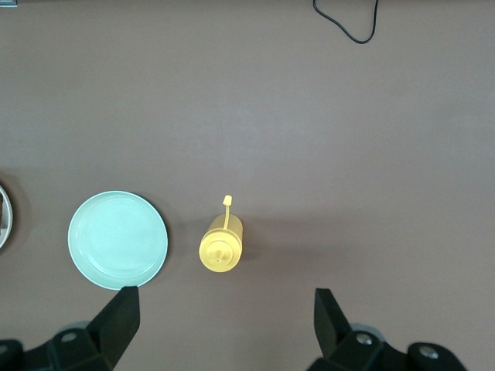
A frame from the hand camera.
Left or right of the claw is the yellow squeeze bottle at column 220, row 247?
Left.
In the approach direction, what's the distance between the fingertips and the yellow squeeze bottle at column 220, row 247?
263 mm.
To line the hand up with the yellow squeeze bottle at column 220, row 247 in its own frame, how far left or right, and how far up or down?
Left 28 mm / down 59 mm.
